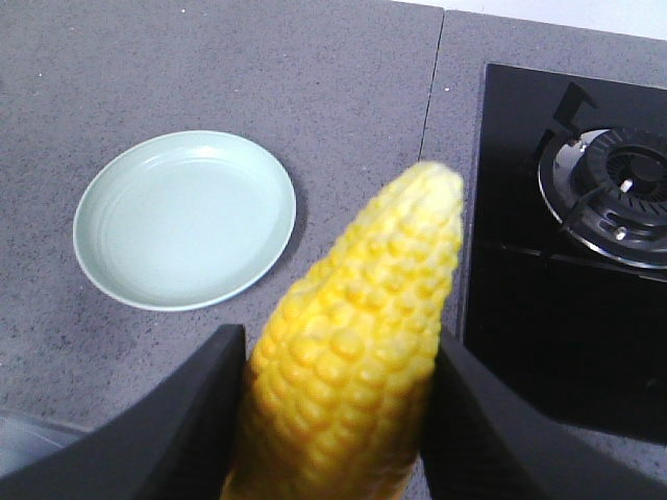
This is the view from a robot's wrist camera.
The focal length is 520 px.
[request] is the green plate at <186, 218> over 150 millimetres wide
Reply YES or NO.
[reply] YES
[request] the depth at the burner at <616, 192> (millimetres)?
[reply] 479
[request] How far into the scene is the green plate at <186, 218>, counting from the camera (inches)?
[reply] 19.2
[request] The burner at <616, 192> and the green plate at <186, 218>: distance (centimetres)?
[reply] 40.0
